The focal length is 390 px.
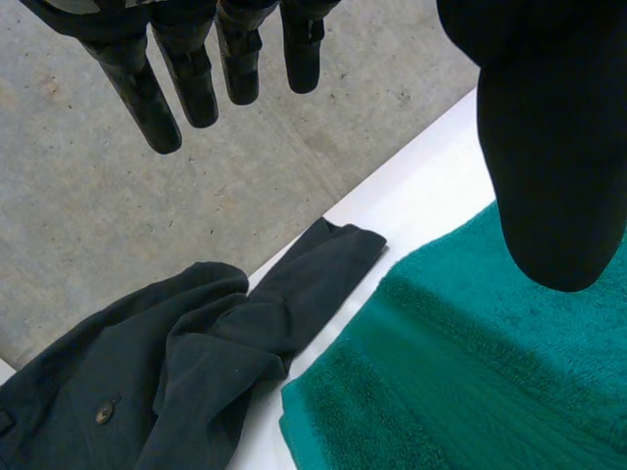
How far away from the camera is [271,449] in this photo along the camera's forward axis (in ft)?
0.800

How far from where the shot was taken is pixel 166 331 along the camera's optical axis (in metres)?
0.314

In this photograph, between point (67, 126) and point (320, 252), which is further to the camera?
point (67, 126)

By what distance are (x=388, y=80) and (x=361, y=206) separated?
0.914 feet

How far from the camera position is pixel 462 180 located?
0.391m

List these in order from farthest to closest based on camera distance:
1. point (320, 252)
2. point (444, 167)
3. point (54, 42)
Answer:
point (54, 42) > point (444, 167) > point (320, 252)

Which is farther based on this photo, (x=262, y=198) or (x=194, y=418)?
(x=262, y=198)

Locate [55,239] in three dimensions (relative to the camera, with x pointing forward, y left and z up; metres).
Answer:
(0.582, 0.395, -0.002)

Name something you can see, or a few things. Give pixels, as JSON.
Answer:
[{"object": "towel", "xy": [470, 372]}]

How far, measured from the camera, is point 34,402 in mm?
303

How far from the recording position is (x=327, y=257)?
365 millimetres

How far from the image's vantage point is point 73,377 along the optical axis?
0.310 m

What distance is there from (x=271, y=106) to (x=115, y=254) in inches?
13.74

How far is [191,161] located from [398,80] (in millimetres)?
393

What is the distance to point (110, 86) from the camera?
576mm

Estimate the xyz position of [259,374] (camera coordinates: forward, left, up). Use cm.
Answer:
(27.5, 4.0, -9.8)

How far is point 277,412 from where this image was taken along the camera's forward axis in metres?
0.271

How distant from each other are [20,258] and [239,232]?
1.075 feet
